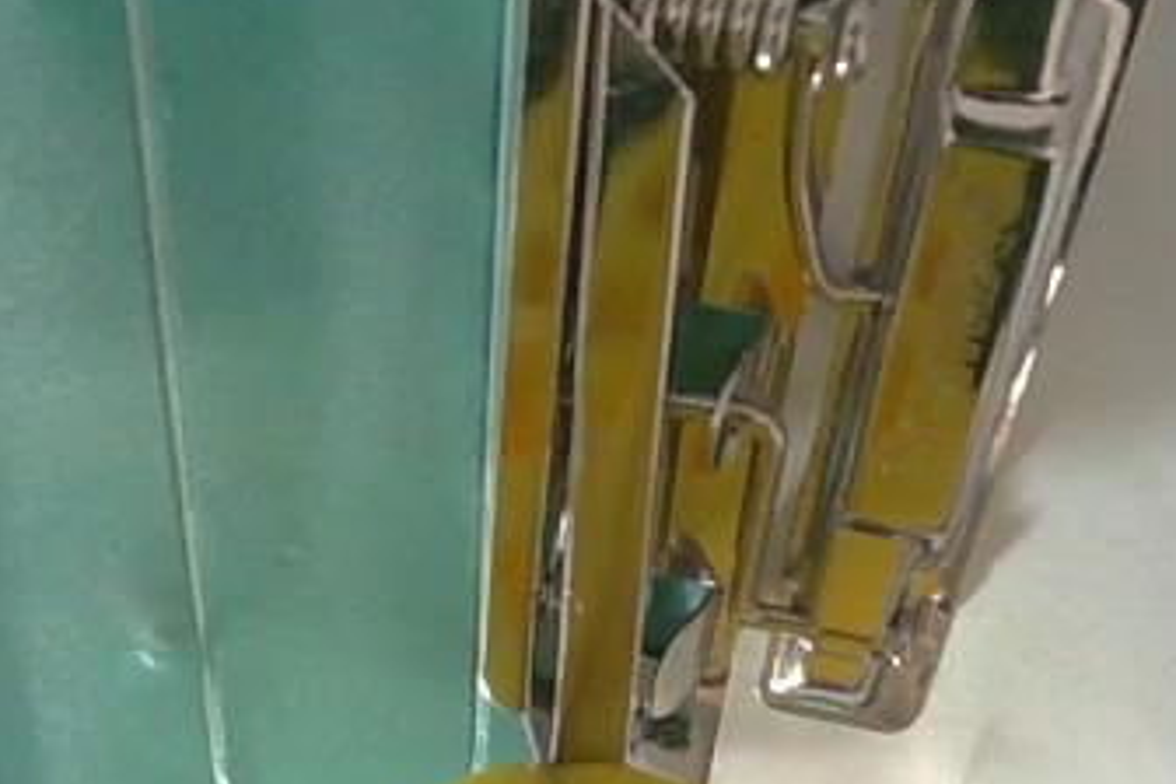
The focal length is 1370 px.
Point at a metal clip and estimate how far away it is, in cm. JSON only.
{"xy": [838, 19], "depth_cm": 6.7}
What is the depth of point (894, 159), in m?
0.072
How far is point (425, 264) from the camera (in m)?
0.078
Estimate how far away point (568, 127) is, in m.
0.069
